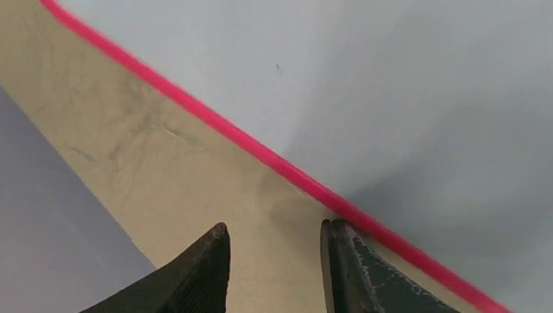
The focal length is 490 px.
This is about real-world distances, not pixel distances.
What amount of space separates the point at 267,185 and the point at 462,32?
0.08 meters

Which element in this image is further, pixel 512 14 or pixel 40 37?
pixel 40 37

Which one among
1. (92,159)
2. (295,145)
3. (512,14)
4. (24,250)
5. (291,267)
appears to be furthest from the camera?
(24,250)

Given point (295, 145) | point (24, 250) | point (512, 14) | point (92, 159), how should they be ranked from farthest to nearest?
point (24, 250) > point (92, 159) > point (295, 145) > point (512, 14)

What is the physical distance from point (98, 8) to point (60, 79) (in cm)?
4.4

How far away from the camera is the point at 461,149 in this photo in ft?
0.37

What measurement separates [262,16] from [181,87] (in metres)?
0.04

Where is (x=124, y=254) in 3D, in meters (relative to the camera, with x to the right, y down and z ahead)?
(-0.071, 0.046, 0.236)

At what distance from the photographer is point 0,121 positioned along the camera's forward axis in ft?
0.77

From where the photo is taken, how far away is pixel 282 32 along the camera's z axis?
125mm

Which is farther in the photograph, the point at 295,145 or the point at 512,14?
the point at 295,145

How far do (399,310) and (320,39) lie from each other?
67 millimetres

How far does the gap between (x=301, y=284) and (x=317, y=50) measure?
3.50 inches

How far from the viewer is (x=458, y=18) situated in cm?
10.0

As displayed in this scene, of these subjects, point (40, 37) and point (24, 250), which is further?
point (24, 250)

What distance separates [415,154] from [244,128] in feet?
0.18

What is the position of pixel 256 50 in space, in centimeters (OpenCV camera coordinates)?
(-0.5, -2.9, 13.3)

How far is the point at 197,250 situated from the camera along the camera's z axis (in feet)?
0.39

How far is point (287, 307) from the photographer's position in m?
0.19

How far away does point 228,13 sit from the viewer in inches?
5.19

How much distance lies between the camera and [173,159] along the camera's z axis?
17.8 centimetres

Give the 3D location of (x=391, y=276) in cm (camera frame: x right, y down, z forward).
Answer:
(2.4, 2.5, 10.1)

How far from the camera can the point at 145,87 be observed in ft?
0.55
